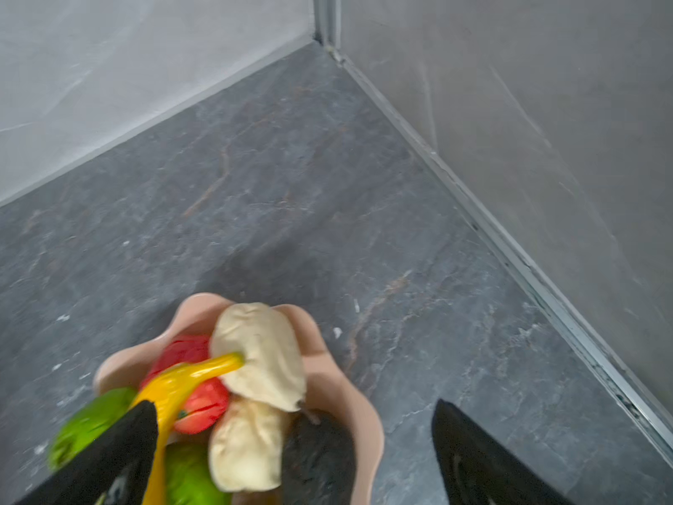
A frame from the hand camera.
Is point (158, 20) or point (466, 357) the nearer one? Point (466, 357).
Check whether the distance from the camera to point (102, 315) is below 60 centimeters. Yes.
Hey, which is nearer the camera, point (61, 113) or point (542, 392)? Point (542, 392).
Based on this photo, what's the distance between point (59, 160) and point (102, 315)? 26.3 centimeters.
